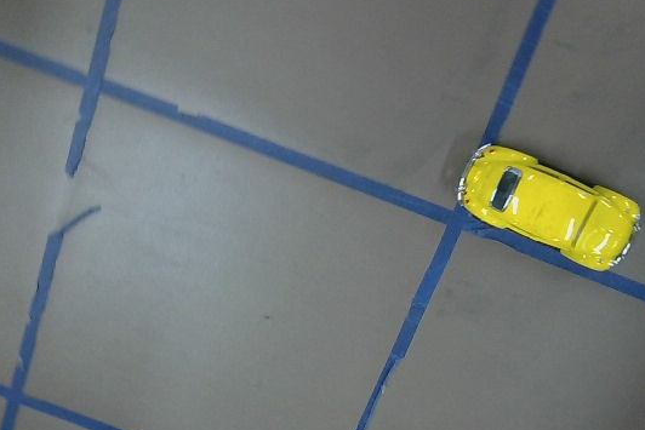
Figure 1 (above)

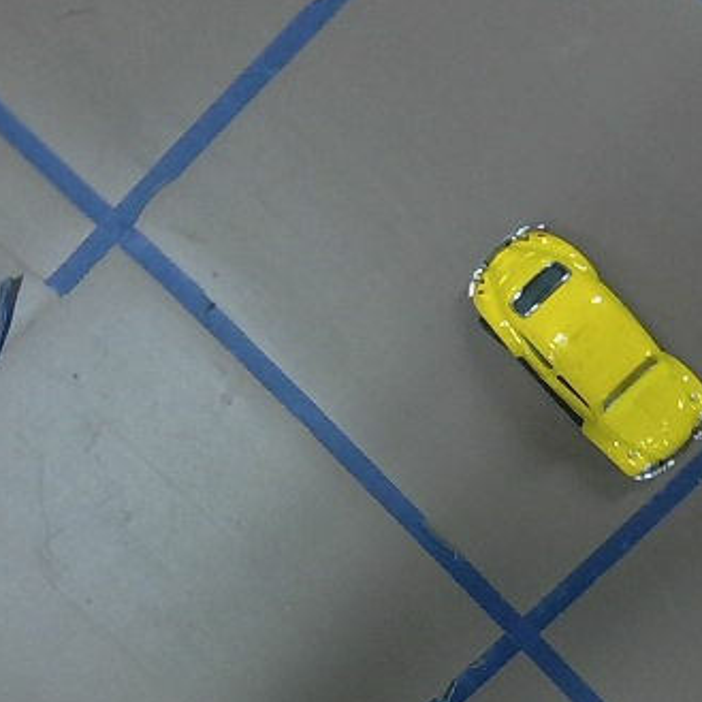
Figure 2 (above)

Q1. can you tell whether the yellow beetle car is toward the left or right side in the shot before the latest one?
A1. Right.

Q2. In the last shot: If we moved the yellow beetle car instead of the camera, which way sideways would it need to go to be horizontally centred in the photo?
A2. Left.

